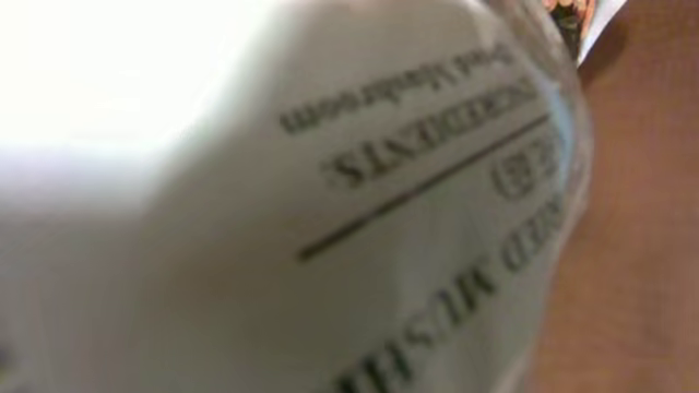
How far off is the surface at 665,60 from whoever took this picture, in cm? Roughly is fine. About 10 centimetres.
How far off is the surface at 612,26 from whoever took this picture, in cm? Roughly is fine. About 10 centimetres.
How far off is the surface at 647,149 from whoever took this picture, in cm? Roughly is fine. About 11 centimetres.
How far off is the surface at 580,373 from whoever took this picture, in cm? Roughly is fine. About 13 centimetres.
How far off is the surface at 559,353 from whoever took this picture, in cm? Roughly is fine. About 13 centimetres.
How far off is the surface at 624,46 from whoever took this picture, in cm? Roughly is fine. About 10 centimetres.
